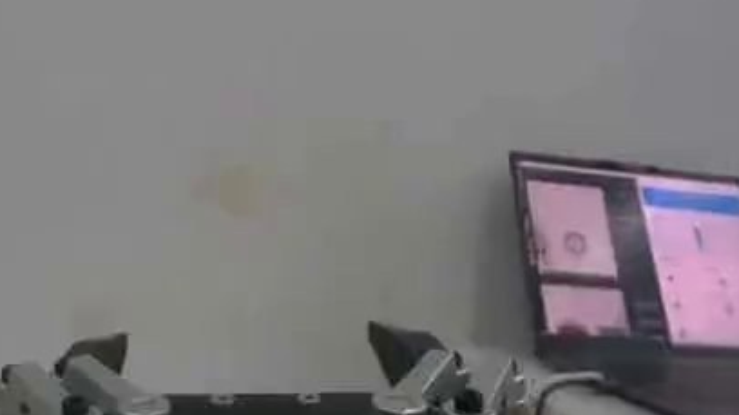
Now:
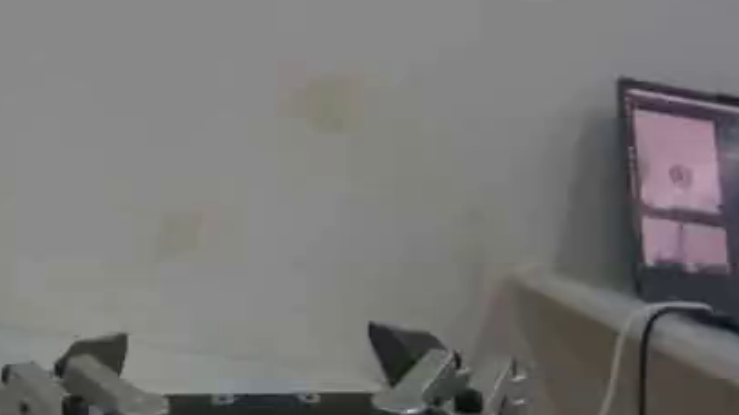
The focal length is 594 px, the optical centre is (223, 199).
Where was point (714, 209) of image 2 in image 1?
[609, 272]
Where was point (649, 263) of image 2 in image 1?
[551, 329]
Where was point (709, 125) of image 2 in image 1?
[598, 192]
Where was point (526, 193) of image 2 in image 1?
[436, 265]
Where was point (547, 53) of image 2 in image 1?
[443, 131]
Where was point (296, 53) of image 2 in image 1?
[202, 145]
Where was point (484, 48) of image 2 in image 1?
[383, 129]
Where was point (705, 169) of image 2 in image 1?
[597, 234]
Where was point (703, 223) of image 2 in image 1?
[599, 286]
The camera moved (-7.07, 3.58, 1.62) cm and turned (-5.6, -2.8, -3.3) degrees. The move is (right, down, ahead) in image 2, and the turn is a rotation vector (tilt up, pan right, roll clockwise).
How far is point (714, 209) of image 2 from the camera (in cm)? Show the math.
Same point in image 1: (609, 272)
Lens distortion: too large to triangulate
Depth ≈ 67.5 cm
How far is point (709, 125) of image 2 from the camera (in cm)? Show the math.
Same point in image 1: (598, 192)
Lens distortion: too large to triangulate
Depth ≈ 70.3 cm
